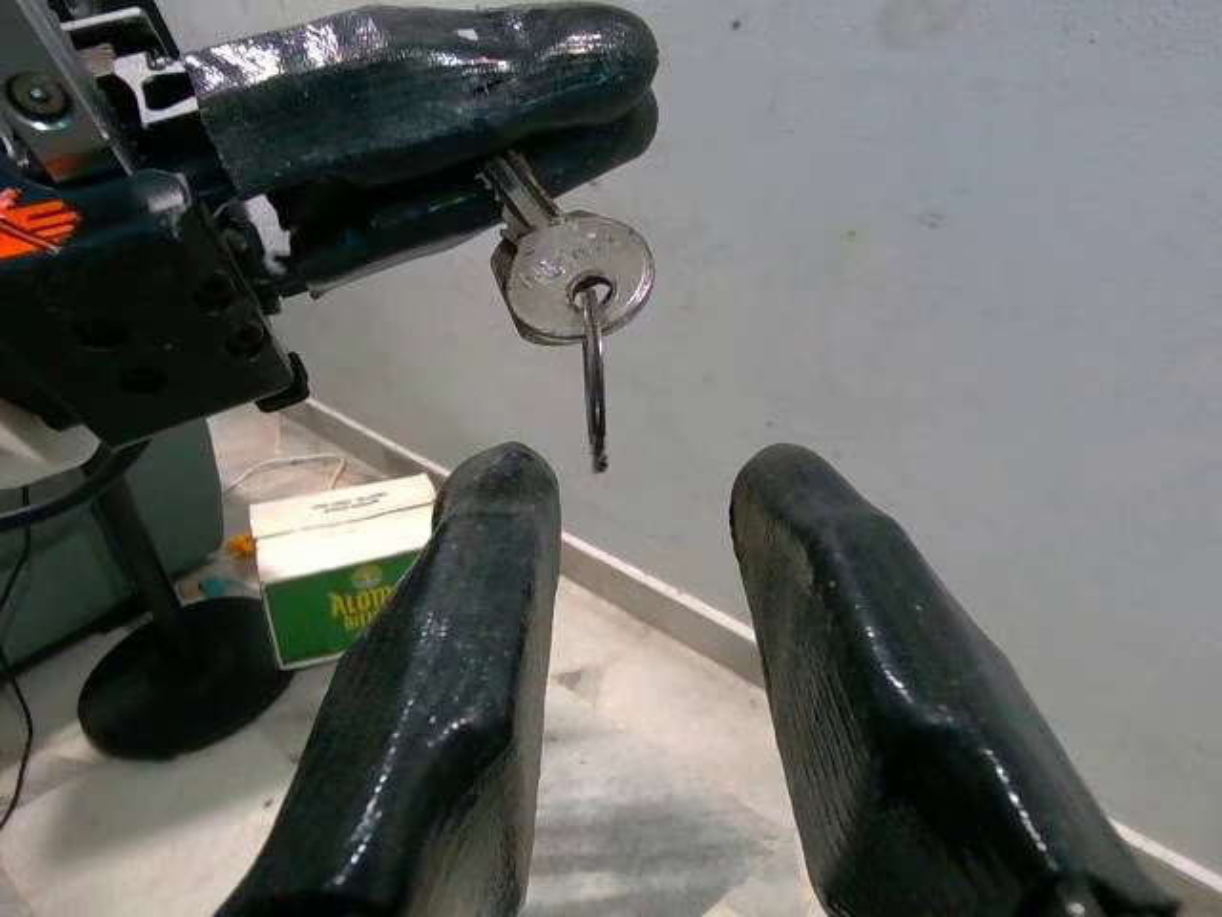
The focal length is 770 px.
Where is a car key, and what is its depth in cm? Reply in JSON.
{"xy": [575, 272], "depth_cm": 11.2}
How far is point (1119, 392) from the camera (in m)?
0.66
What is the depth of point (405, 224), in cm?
12.1
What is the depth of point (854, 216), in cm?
74.7
